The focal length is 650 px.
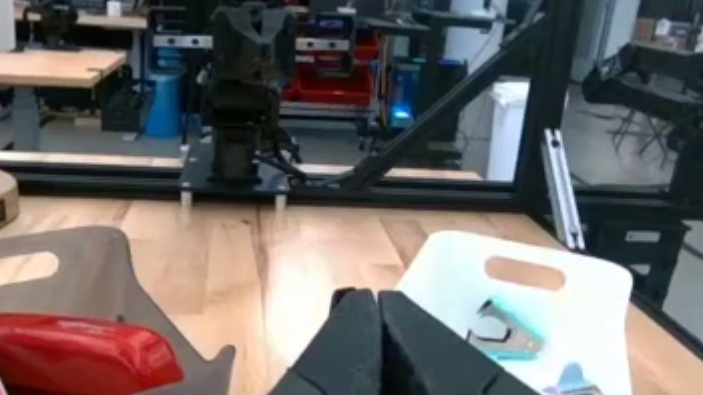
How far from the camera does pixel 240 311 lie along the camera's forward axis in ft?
1.65

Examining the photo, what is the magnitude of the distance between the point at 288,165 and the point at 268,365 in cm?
38.2

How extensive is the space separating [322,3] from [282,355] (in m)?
4.31

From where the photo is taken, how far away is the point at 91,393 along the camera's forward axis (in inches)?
11.76

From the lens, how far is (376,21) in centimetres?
421.0

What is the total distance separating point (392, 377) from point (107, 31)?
449.4 centimetres

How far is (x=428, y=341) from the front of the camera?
0.09m

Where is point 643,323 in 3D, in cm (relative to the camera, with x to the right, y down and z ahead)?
(24.6, 10.7, 55.7)

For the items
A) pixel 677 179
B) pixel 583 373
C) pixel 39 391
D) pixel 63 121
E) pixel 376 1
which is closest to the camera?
pixel 39 391

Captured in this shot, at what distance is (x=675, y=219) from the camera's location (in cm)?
85.0

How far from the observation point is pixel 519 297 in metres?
0.48

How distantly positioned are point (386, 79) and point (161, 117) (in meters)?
1.51

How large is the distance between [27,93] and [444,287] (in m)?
2.20

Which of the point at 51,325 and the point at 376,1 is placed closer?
the point at 51,325

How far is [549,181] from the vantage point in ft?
2.50

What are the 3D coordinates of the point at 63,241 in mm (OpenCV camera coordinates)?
(-188, 29, 414)

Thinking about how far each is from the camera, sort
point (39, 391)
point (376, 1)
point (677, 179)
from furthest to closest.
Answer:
point (376, 1)
point (677, 179)
point (39, 391)

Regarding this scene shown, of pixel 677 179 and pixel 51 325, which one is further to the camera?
pixel 677 179

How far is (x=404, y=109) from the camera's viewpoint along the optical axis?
444.6 centimetres

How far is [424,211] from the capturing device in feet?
2.56

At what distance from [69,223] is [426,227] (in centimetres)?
37.9

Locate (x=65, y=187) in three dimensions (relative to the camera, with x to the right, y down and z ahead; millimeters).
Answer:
(-323, -11, 718)

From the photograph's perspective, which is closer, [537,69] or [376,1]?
[537,69]
